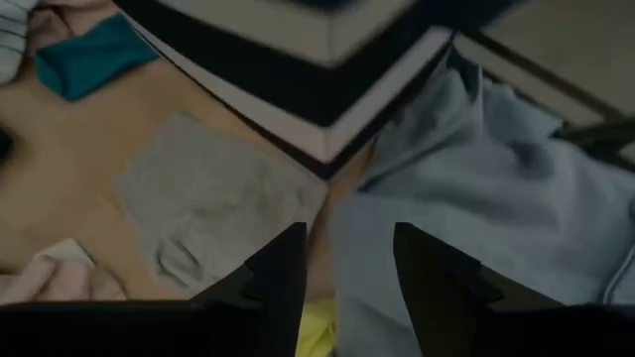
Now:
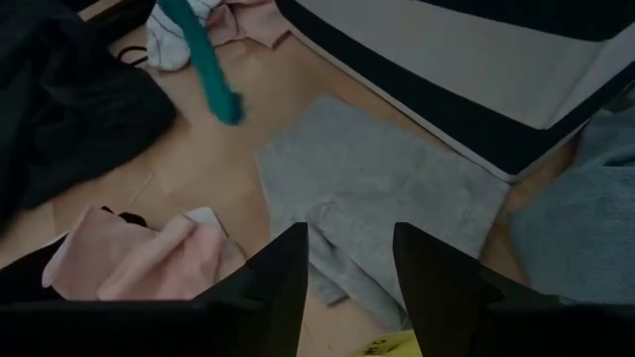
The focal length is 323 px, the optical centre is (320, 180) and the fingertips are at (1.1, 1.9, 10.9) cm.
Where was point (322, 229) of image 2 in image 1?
[184, 246]
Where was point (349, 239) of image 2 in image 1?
[206, 254]
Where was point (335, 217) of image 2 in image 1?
[194, 234]
